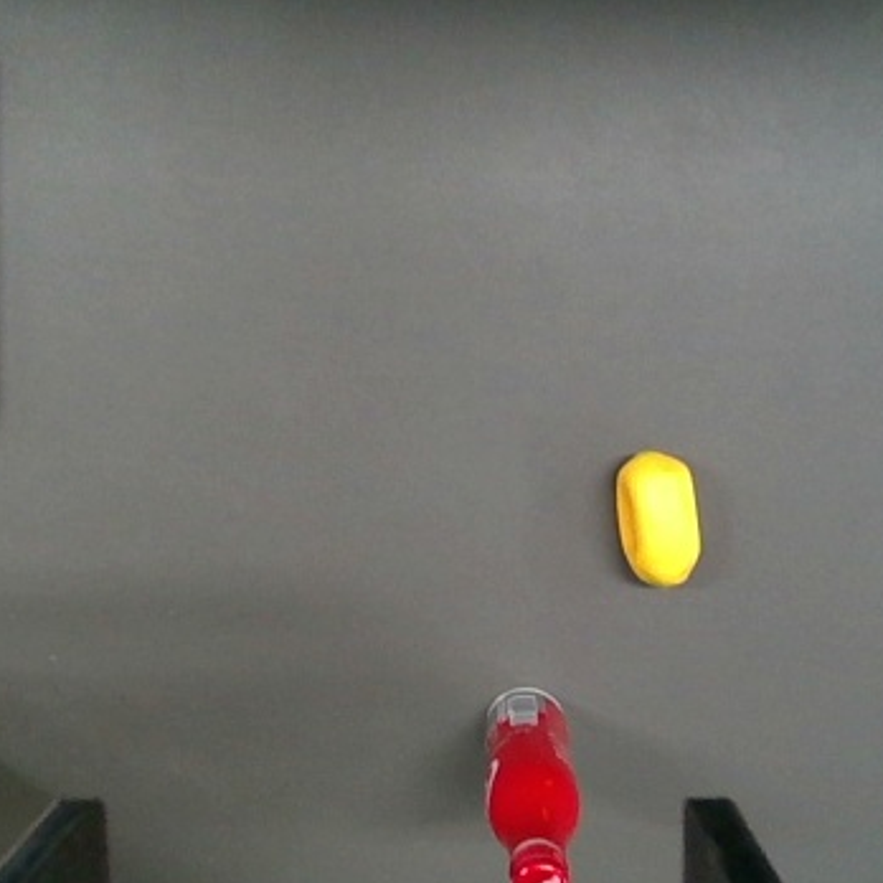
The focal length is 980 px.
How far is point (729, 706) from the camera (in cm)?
64.2
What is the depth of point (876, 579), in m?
0.624
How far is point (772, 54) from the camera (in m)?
0.568
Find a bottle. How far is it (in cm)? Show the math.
Pixel: (531, 792)
Endpoints: (488, 800), (579, 800)
Span in pixels = 579 - 488 = 91 px
Physical span ≈ 4.9 cm
Distance from the camera = focal length * physical span / span in pixels = 980 * 4.9 / 91 = 52.8 cm
